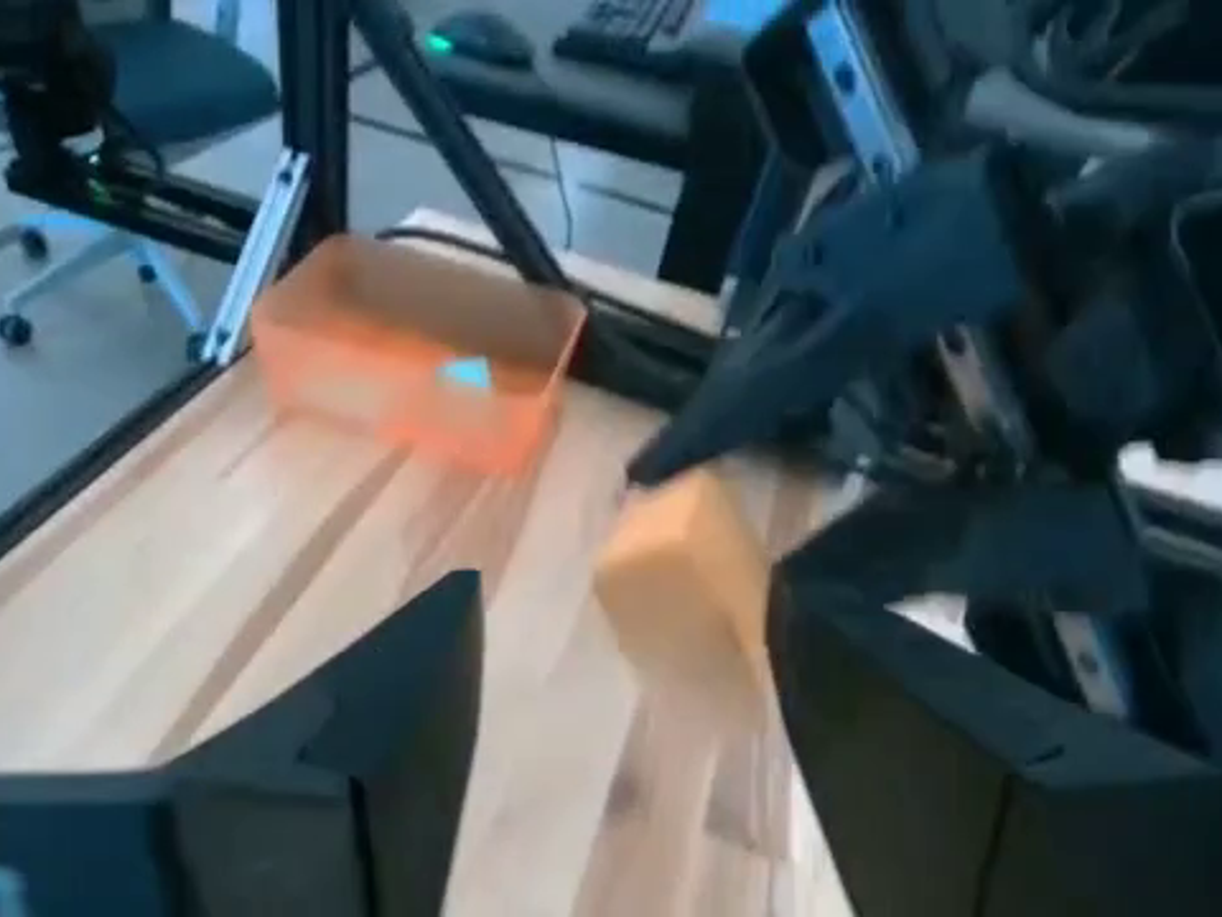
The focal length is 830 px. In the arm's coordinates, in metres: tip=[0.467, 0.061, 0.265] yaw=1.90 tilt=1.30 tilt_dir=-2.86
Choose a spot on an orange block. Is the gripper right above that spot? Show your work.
Orange block: at (681, 571)
Going straight down, the gripper lands: below the image
Offset right in the image ≈ 0.011 m
Offset up in the image ≈ 0.015 m
Image right, in the arm's axes = (cos(yaw), sin(yaw)) = (cos(1.90), sin(1.90)) = (-0.323, 0.946)
Image up, in the arm's axes = (-sin(yaw), cos(yaw)) = (-0.946, -0.323)
Move = offset right · image right + offset up · image up = 0.011 · (-0.323, 0.946) + 0.015 · (-0.946, -0.323) = (-0.018, 0.006) m
Goal = tip + move = (0.467, 0.061) + (-0.018, 0.006) = (0.449, 0.067) m
Distance to move = √((-0.018)² + 0.006²) = 0.019 m
Lined up (within 0.02 m)? 0.019 < 0.02, so yes
